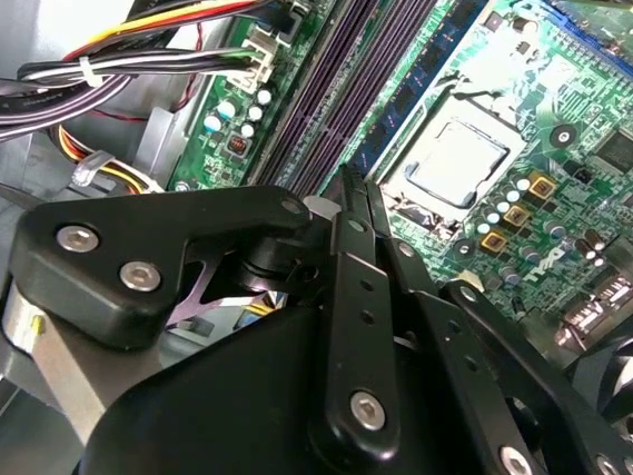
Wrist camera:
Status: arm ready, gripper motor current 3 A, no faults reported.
How far off is the CPU seen at (460, 161) from whoever took this picture? Round it. Spell it out. -> twenty-one centimetres
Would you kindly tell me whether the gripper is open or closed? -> The gripper appears to be closed.
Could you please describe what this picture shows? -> A black robot gripper is held over a green computer circuit board, with bundled coloured wires at the upper left.
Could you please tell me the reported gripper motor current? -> The reported gripper motor current is 3 A.
